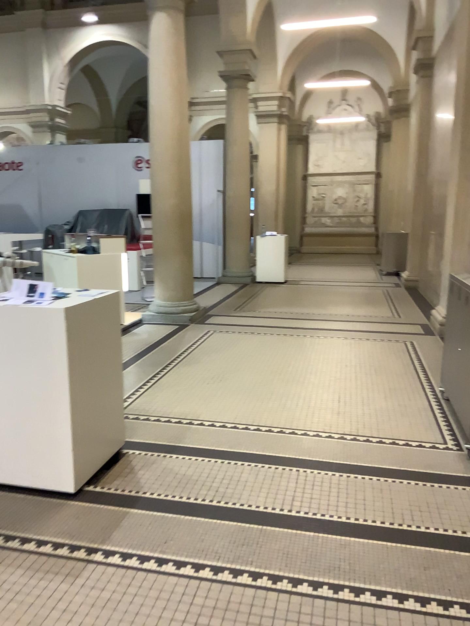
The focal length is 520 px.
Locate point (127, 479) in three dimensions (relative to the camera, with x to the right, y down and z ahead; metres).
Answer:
(-0.58, 0.94, 2.82)

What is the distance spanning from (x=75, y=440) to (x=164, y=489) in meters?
0.52

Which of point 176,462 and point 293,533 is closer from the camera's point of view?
point 293,533

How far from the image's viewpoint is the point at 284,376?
457 cm

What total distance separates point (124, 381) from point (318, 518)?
2.33 m

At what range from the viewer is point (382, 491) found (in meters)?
2.72

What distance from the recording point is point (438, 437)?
3.35m

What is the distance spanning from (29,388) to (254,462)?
4.34ft

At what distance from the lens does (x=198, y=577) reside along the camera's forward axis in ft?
6.80

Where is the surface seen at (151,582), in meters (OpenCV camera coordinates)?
(-0.32, 1.09, 2.05)

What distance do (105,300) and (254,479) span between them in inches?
50.0

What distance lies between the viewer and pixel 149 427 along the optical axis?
3.51m

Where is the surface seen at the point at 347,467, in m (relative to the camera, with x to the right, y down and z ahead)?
(0.65, 0.93, 2.99)

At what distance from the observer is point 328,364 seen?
4887mm

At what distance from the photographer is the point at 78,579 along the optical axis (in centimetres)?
206

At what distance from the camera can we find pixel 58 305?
2.56 metres

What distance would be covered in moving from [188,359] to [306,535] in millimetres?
2806

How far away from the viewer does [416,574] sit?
209cm

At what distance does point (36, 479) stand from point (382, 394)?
2631 mm
